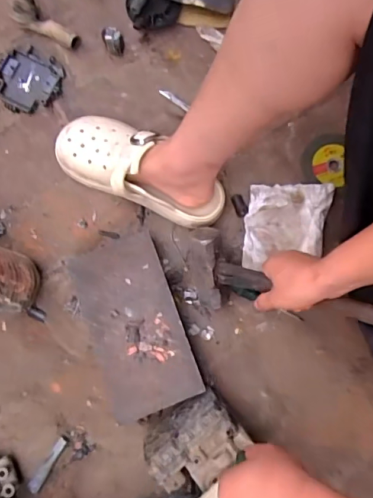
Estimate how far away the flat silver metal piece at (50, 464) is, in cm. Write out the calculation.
Opposite edges: (66, 436), (30, 492)
Physical span: about 9.0 cm
Span in pixels = sqrt((66 - 30)^2 + (492 - 436)^2) = 67 px
Focal length: about 450 px
Depth = focal length * physical span / span in pixels = 450 * 9.0 / 67 = 60.4 cm
